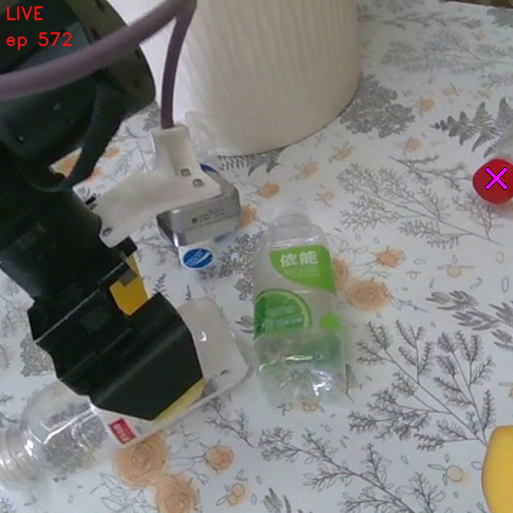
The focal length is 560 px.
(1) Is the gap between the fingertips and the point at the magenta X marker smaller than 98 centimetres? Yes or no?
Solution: yes
